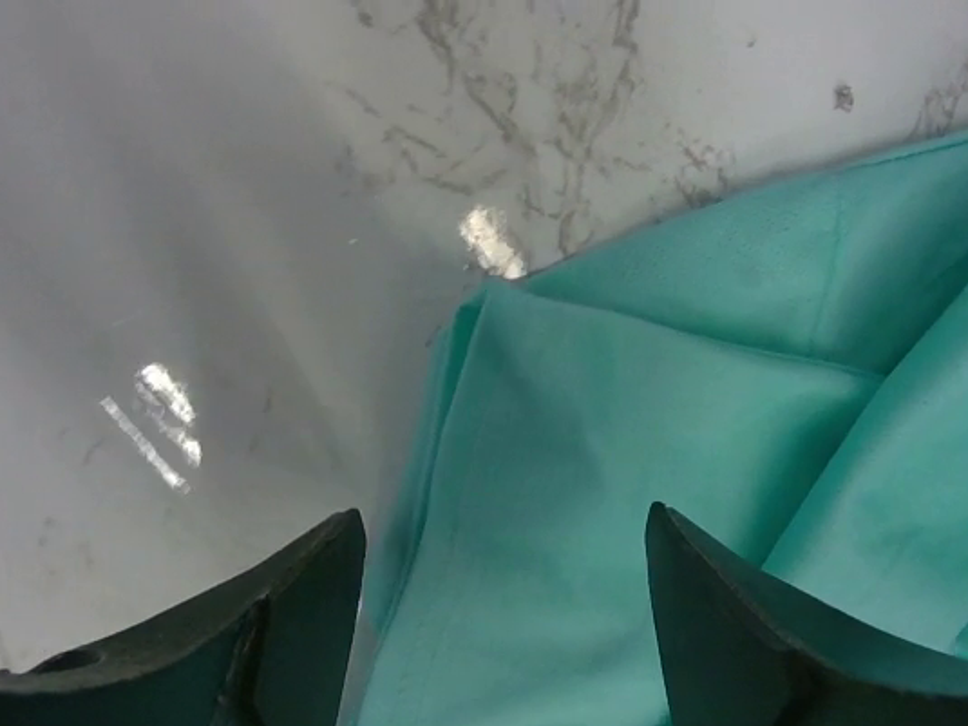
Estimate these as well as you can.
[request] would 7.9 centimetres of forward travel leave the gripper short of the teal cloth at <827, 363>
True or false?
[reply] False
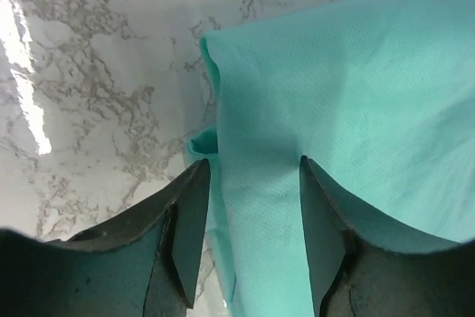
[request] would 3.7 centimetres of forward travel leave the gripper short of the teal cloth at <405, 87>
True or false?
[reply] False
